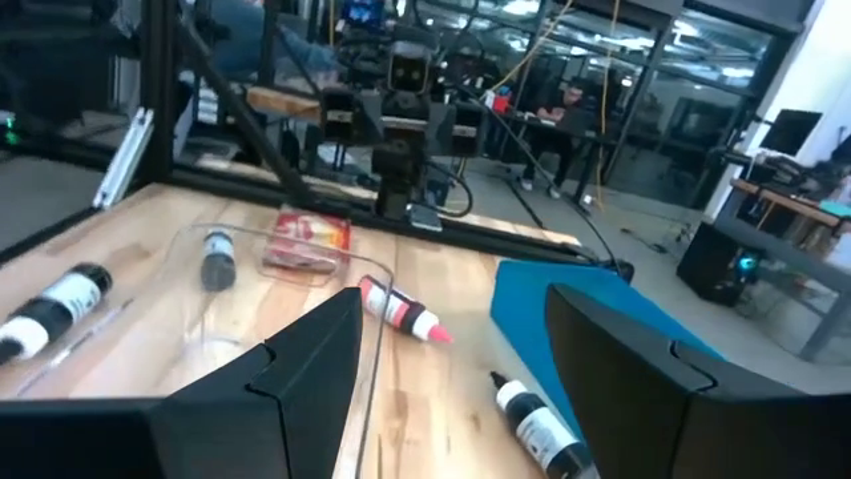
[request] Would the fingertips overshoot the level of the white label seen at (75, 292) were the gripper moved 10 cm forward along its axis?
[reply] no
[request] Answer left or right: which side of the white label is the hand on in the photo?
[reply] right
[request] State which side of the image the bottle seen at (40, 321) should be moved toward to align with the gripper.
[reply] right
